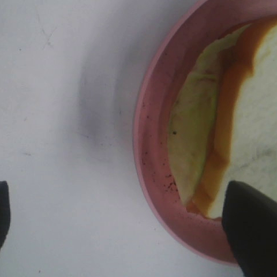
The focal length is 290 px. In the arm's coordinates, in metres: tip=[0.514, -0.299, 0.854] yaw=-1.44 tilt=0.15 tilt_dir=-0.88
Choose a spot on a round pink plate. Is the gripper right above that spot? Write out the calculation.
Round pink plate: at (149, 144)
Spot straight below the gripper: (97, 128)
Gap right in the picture ≈ 0.039 m
Gap up in the picture ≈ -0.009 m
Picture right, in the arm's axes = (cos(yaw), sin(yaw)) = (cos(-1.44), sin(-1.44)) = (0.130, -0.991)
Picture up, in the arm's axes = (-sin(yaw), cos(yaw)) = (0.991, 0.130)
Move = gap right × picture right + gap up × picture up = 0.039 × (0.130, -0.991) + (-0.009) × (0.991, 0.130) = (-0.004, -0.040) m
Target = tip + move = (0.514, -0.299) + (-0.004, -0.040) = (0.510, -0.339) m
Distance to move = √((-0.004)² + (-0.040)²) = 0.040 m
Lined up (within 0.02 m)? 0.040 ≥ 0.02, so no
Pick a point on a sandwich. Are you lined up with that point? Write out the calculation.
Sandwich: at (257, 115)
Spot straight below the gripper: (97, 128)
Gap right in the picture ≈ 0.095 m
Gap up in the picture ≈ 0.022 m
Picture right, in the arm's axes = (cos(yaw), sin(yaw)) = (cos(-1.44), sin(-1.44)) = (0.130, -0.991)
Picture up, in the arm's axes = (-sin(yaw), cos(yaw)) = (0.991, 0.130)
Move = gap right × picture right + gap up × picture up = 0.095 × (0.130, -0.991) + 0.022 × (0.991, 0.130) = (0.034, -0.091) m
Target = tip + move = (0.514, -0.299) + (0.034, -0.091) = (0.548, -0.390) m
Distance to move = √(0.034² + (-0.091)²) = 0.097 m
Lined up (within 0.02 m)? 0.097 ≥ 0.02, so no
